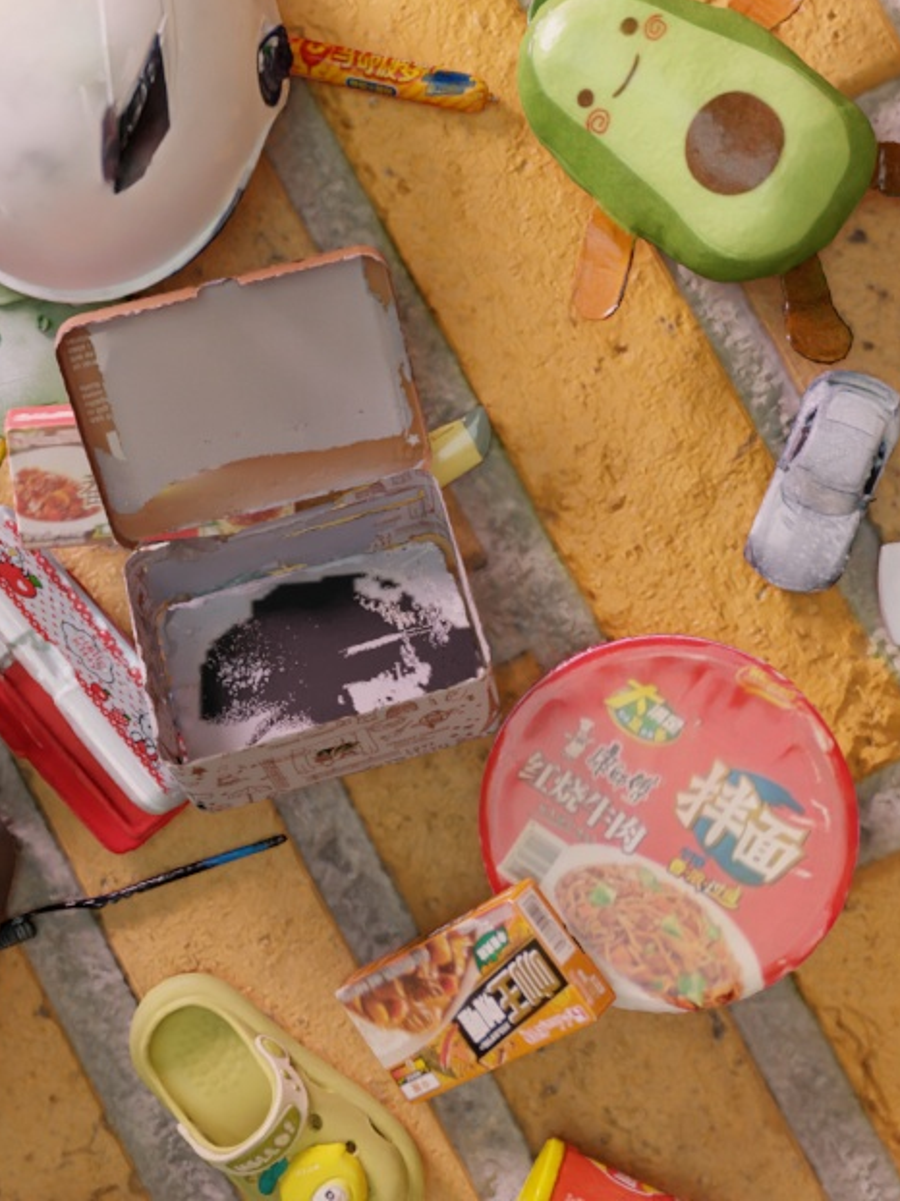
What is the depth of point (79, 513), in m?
0.952
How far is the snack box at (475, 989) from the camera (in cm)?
93.0
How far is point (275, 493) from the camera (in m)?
0.859
